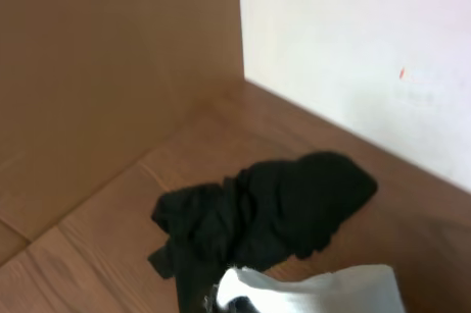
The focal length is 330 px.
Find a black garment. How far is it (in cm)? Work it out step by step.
Position in the image: (256, 219)
Edges: (151, 262), (362, 170)
Size in pixels = sqrt((362 - 151)^2 + (262 - 170)^2) = 230 px
Physical size: about 40.4 cm
Distance from the camera = focal length * physical size / size in pixels = 330 * 40.4 / 230 = 58.0 cm
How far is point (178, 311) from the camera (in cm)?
51.2
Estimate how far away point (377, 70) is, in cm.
56.0
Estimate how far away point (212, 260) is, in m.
0.50
